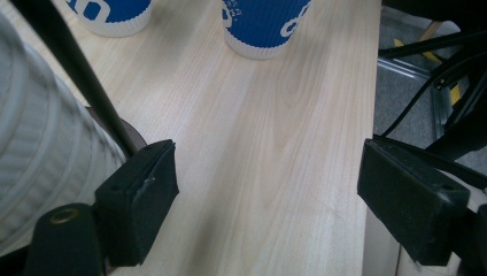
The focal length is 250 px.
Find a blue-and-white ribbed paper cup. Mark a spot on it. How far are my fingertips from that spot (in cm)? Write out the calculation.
Where the fingertips would meet: at (265, 154), depth: about 11.4 cm
Blue-and-white ribbed paper cup: at (261, 21), depth: about 17.5 cm
Forward = object depth - fingertip depth = 17.5 - 11.4 = 6.1 cm
Right of the fingertips: about 0.3 cm
Down from the fingertips: about -9.0 cm
Straight-line distance = sqrt(forward^2 + right^2 + down^2) = sqrt(6.1^2 + 0.3^2 + (-9.0)^2) = 10.9 cm
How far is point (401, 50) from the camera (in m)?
1.13
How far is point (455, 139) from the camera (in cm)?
39.6
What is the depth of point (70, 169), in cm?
8.3
